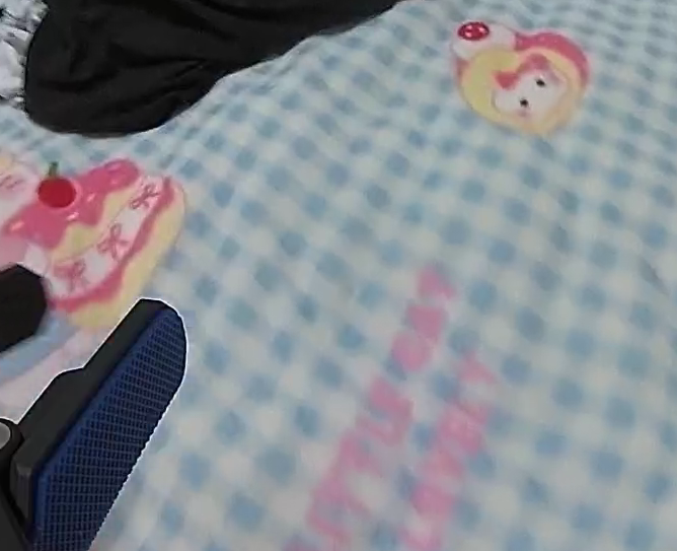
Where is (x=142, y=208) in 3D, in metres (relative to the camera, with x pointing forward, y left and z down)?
(0.385, 0.126, -0.038)

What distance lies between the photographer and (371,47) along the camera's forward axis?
0.451m

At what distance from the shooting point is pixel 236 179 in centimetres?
39.0

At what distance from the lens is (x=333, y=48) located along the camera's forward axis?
1.491 ft

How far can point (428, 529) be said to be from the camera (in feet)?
0.892

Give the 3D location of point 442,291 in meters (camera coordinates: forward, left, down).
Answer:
(0.338, -0.056, 0.009)

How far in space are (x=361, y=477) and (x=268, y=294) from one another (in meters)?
0.115

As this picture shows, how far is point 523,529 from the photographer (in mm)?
264

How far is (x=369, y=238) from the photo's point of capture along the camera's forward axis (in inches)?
14.28

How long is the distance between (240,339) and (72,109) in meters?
0.239

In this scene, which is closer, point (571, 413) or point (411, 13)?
point (571, 413)

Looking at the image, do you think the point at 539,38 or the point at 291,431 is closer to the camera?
the point at 291,431

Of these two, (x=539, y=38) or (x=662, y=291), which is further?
(x=539, y=38)

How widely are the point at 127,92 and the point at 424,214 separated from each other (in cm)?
24.2

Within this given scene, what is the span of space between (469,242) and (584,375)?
0.332ft

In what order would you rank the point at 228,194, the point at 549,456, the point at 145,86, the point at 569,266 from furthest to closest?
the point at 145,86 > the point at 228,194 > the point at 569,266 > the point at 549,456

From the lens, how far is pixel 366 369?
0.319m

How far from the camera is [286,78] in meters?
0.438

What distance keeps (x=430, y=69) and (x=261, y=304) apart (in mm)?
221

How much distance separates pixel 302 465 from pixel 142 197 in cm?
20.2

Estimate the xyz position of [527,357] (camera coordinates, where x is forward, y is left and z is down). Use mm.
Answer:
(309, -95, 45)

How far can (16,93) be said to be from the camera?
48.0cm

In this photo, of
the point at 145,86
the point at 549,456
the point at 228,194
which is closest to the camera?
the point at 549,456
